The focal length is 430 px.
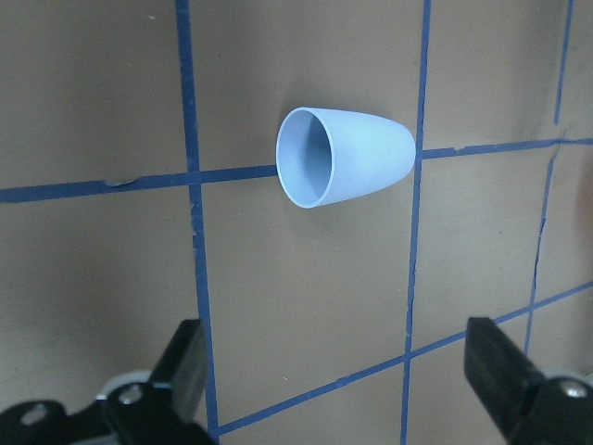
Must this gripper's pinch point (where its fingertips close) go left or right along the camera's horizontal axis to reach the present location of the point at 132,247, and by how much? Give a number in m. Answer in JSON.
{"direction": "left", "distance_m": 0.141}

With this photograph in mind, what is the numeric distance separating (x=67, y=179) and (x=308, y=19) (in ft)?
0.738

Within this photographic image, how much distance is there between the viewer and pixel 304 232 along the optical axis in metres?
0.404

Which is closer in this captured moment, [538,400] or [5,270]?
[538,400]

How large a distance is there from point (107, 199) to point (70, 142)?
0.046m

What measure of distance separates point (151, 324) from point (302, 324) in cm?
14.5

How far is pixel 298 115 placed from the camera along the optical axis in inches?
13.78

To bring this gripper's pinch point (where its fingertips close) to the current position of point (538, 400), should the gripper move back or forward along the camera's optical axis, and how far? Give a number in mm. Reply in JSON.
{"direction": "back", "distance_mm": 63}

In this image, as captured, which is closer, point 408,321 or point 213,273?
point 213,273

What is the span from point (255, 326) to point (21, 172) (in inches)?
8.76

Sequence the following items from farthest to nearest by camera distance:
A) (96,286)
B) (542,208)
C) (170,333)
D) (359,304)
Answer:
1. (542,208)
2. (359,304)
3. (170,333)
4. (96,286)

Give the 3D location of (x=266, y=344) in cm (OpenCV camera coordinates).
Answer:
(-3.5, 11.6, 40.9)

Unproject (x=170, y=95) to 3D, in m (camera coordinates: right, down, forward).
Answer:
(-0.098, -0.092, 0.318)

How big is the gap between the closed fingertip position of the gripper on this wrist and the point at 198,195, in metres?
0.217

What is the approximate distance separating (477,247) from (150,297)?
0.390 m

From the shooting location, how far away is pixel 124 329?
0.338 meters

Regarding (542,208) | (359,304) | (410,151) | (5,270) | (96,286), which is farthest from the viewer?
(542,208)

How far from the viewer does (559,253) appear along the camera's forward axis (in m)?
0.639

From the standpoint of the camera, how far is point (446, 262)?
0.514 metres

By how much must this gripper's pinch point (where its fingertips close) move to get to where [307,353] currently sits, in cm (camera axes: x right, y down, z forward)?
(-0.8, 9.5, 27.7)

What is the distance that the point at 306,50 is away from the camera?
14.39 inches

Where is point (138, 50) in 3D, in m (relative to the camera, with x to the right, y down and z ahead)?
(-0.115, -0.119, 0.301)

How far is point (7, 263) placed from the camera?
289 millimetres

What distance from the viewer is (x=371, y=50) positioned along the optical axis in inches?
15.65

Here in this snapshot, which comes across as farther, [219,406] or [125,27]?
[219,406]

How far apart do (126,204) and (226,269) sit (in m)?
0.099

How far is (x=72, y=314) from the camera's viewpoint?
0.316 m
